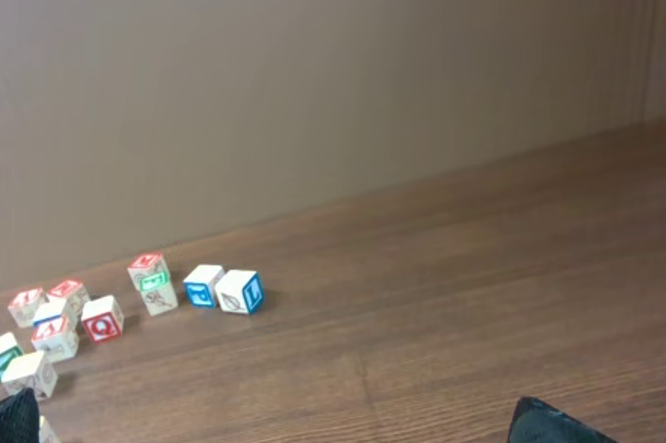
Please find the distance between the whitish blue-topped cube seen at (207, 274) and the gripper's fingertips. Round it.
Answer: approx. 0.39 metres
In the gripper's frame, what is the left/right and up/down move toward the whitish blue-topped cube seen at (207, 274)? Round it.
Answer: left by 0.07 metres and down by 0.16 metres
